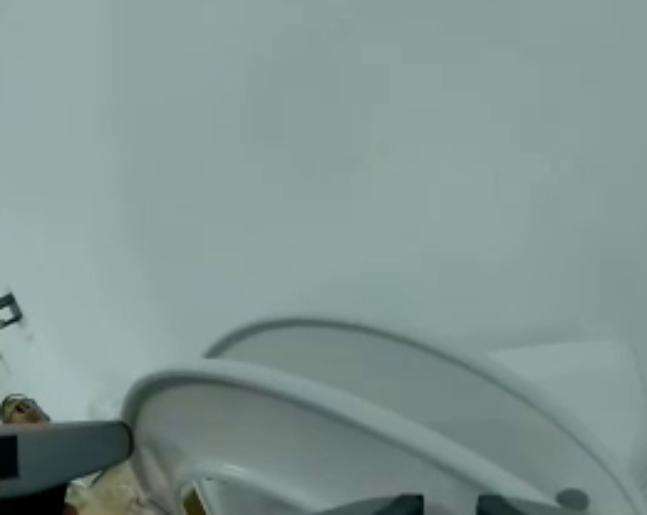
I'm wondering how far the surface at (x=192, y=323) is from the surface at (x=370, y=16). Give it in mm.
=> About 511 mm
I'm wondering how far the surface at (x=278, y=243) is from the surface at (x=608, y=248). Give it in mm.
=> About 359 mm
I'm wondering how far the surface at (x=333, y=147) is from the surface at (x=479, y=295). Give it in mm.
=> About 210 mm
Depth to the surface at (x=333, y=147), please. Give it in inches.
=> About 15.2 in
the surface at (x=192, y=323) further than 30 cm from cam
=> Yes
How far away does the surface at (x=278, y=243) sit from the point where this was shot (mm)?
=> About 467 mm
